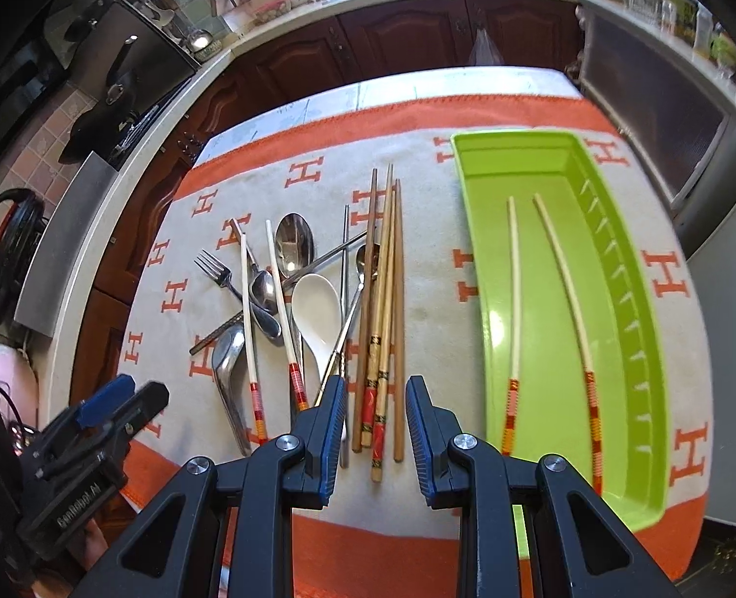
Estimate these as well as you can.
Estimate how far from the lens the spot at <251, 297> is. (Unit: centimeters)
The camera is 26.4 cm from the spot at <251, 297>.
What distance separates the spot at <200, 101> from the camera in centimeters?
Close to 57.4 cm.
Is it the spot at <158, 305> or the spot at <329, 212> that's closer to the camera?
It's the spot at <329, 212>.
Determine whether the spot at <456, 79> is located at a distance greater than 80 cm from the camera.
Nope.
Say the depth of the spot at <446, 300>. (Unit: centimeters)
Around 21.5 cm.
Taking depth into account, what's the distance between the spot at <329, 212> and the spot at <158, 305> in centimeters?
Just about 26.2 cm.
need distance the spot at <614, 390> to the spot at <200, 101>
(Unit: centimeters)
Close to 95.2 cm.
From this vantage point, how far off is the spot at <614, 390> in centimeters?
14.7 cm.
